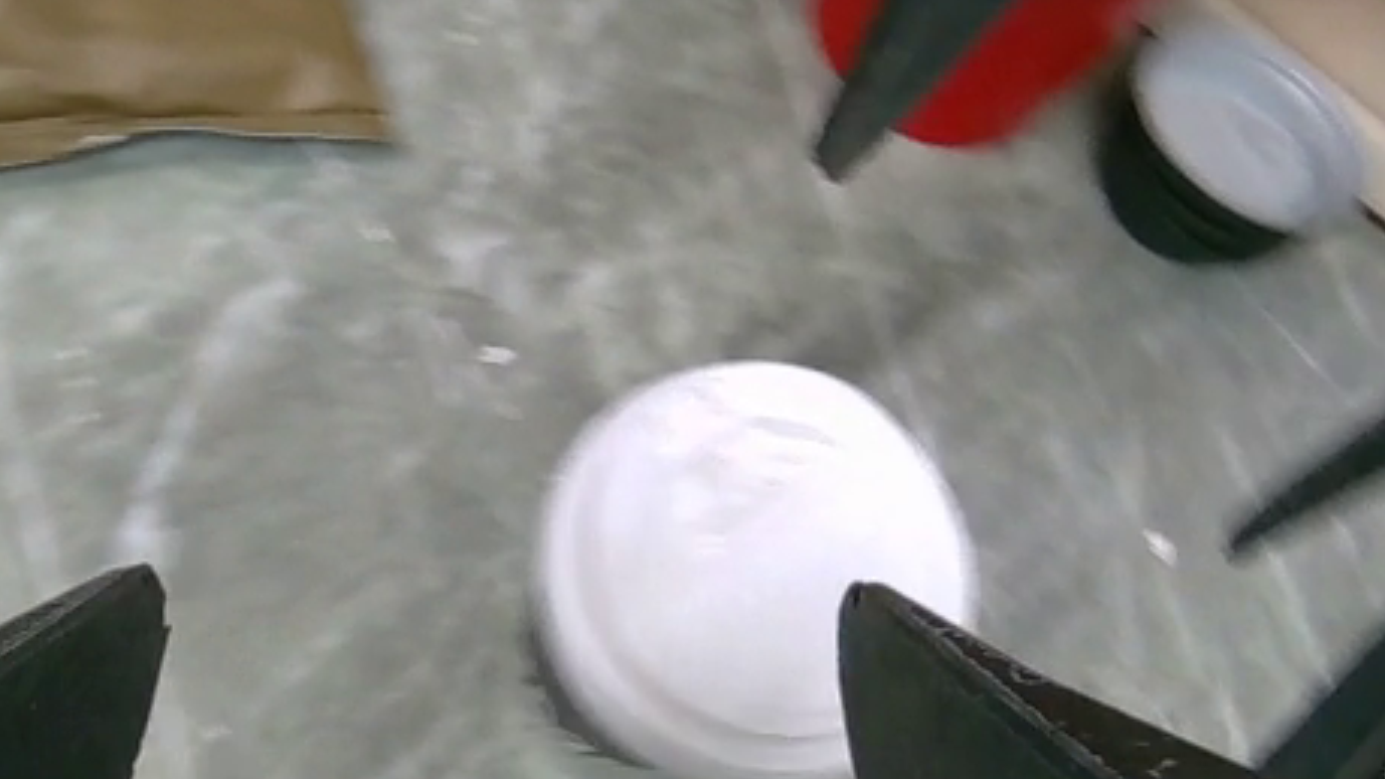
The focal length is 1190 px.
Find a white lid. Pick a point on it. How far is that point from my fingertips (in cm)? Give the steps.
Where the fingertips would meet: at (495, 604), depth ≈ 14.9 cm
White lid: at (1253, 125), depth ≈ 44.3 cm
Forward = object depth − fingertip depth = 44.3 − 14.9 = 29.4 cm
Right of the fingertips ≈ 27.5 cm
Down from the fingertips ≈ -14.6 cm
Total distance = √(forward² + right² + down²) = √(29.4² + 27.5² + (-14.6)²) = 42.8 cm
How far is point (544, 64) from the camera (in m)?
0.420
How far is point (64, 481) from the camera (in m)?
0.336
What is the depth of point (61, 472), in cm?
33.6
